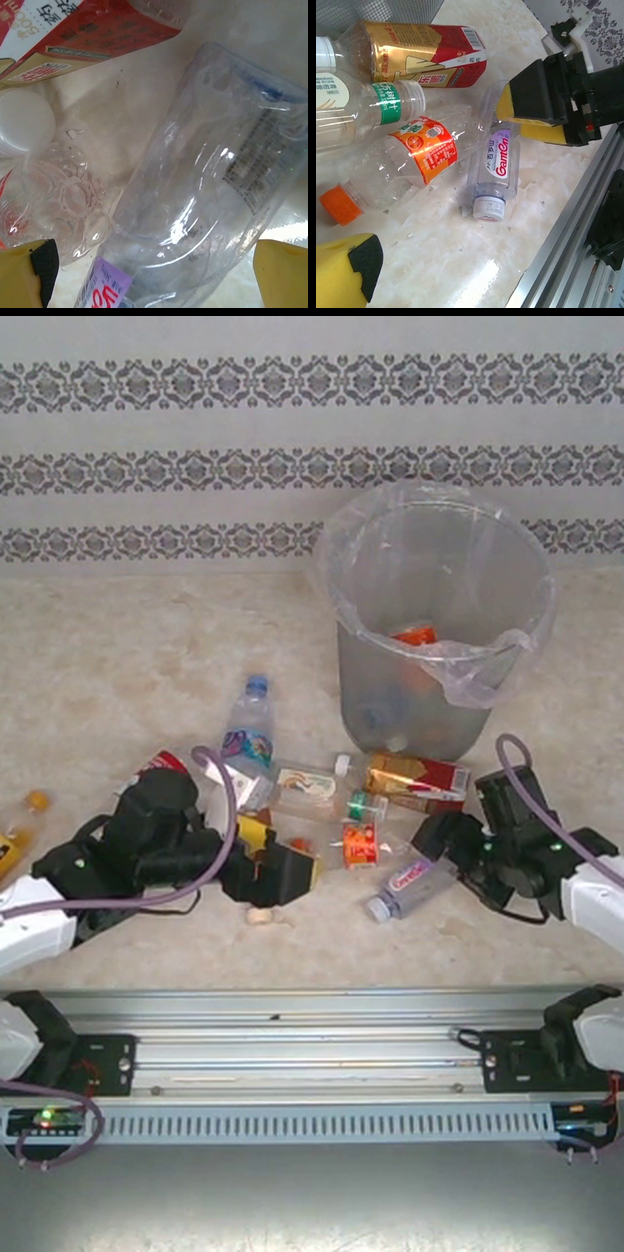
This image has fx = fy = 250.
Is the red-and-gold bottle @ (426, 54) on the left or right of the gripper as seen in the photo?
left
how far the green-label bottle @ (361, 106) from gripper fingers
0.182 m
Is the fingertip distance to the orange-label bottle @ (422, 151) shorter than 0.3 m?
yes
